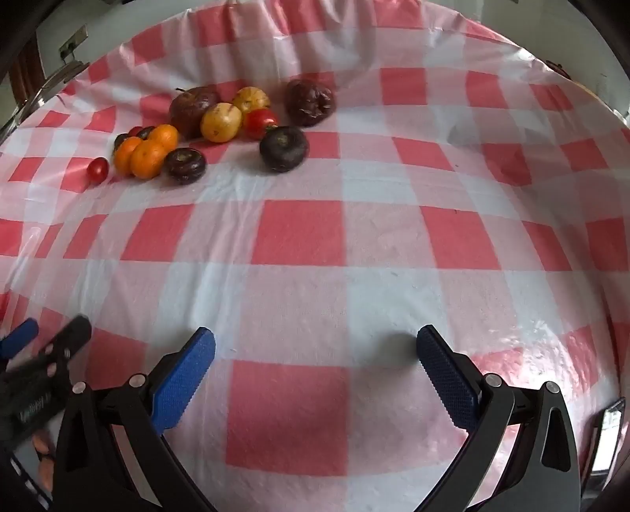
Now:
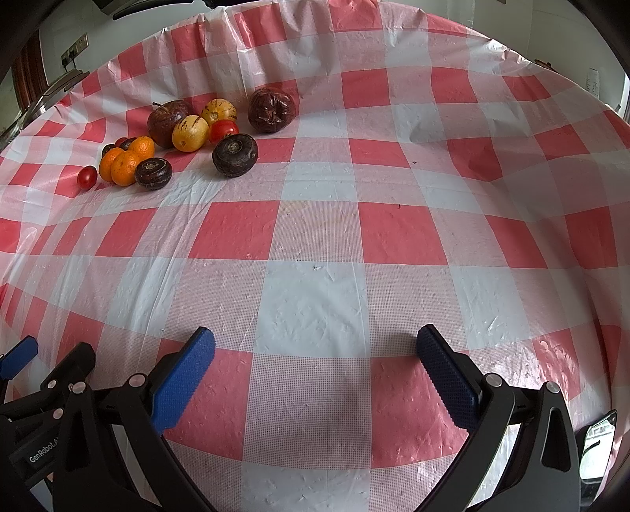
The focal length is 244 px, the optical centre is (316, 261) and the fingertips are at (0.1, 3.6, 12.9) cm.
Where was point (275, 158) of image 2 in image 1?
[323, 153]
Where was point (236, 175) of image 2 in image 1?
[286, 170]
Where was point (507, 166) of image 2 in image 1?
[536, 173]
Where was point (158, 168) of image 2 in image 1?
[192, 159]
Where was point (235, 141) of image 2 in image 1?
[285, 134]
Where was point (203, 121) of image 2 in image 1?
[237, 109]
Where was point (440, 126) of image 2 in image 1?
[474, 129]
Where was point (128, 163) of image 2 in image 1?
[152, 154]
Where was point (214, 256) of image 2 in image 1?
[283, 263]
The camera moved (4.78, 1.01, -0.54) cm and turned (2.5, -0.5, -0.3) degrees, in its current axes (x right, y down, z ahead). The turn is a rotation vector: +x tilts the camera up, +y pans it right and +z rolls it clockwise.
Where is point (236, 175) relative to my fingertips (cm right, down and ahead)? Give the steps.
In image 1: (286, 170)
Lens distortion: too large to triangulate
Estimated depth ≈ 19.2 cm
Right of the camera ≈ -6.9 cm
Down from the camera ≈ -7.5 cm
From the fingertips = (right, down, depth) − fingertips = (-6.9, -7.5, 19.2) − (0.1, 3.6, 12.9) = (-7.0, -11.1, 6.3) cm
Between the fingers? no
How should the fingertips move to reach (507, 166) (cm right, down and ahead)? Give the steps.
In image 1: (536, 173)
Lens distortion: too large to triangulate
Estimated depth ≈ 18.1 cm
Right of the camera ≈ 19.9 cm
Down from the camera ≈ -10.0 cm
From the fingertips = (right, down, depth) − fingertips = (19.9, -10.0, 18.1) − (0.1, 3.6, 12.9) = (19.8, -13.6, 5.2) cm
Between the fingers? no
